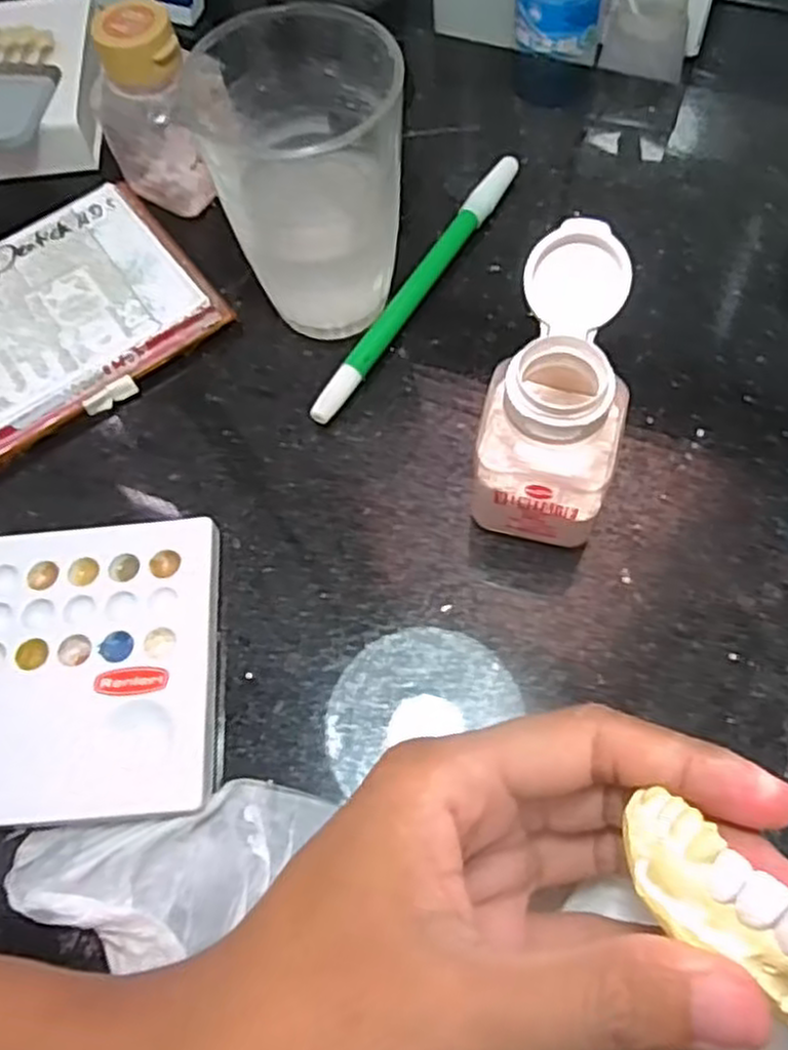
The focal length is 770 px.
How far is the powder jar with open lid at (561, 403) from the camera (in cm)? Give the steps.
Opposite edges: (600, 220), (526, 538)
Real size parallel to the image plane ≈ 10.1 cm
Size in the image = √((600 − 526)² + (538 − 220)²) = 326 px
Depth = focal length × real size / size in the image = 770 × 10.1 / 326 = 23.9 cm
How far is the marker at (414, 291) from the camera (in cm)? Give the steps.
Opposite edges: (516, 157), (314, 423)
Real size parallel to the image plane ≈ 13.2 cm
Size in the image = √((516 − 314)² + (423 − 157)²) = 334 px
Depth = focal length × real size / size in the image = 770 × 13.2 / 334 = 30.4 cm
